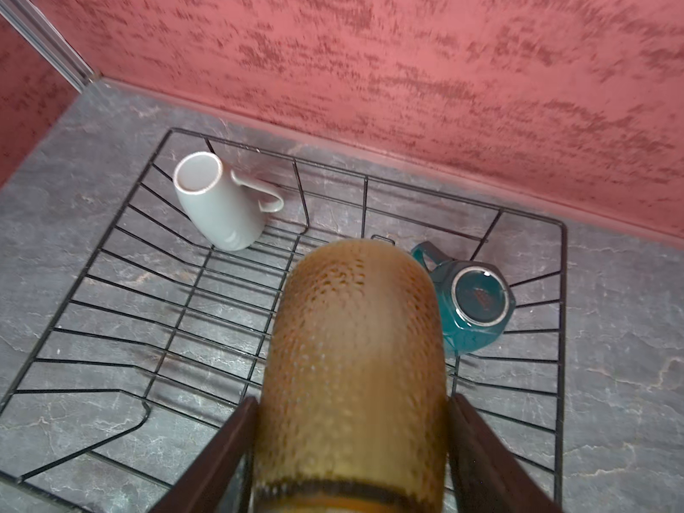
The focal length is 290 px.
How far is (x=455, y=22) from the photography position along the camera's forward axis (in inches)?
10.51

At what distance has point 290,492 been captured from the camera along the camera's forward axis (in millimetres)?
72

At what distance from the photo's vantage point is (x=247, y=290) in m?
0.394

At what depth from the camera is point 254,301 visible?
1.276 ft

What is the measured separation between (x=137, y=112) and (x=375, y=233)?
0.473 m

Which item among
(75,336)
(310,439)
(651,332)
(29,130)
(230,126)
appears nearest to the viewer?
(310,439)

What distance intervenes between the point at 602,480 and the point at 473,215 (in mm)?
309

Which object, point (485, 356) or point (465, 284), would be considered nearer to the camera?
point (465, 284)

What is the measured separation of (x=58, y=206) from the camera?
45.8cm

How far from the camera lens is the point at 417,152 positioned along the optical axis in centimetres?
44.1

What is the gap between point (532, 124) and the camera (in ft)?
1.082

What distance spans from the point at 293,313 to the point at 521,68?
1.091 feet

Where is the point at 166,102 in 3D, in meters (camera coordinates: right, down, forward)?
(-0.314, -0.259, 0.517)

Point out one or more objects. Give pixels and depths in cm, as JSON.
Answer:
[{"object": "teal mug", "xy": [472, 306], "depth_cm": 23.2}, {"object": "brown mug", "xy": [355, 338], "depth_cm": 8.5}]

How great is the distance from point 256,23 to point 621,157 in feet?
1.502

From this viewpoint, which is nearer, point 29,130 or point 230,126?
point 230,126

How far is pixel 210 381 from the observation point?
360 mm

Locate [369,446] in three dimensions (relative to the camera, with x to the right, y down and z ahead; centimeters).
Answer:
(0.7, 4.3, 7.1)
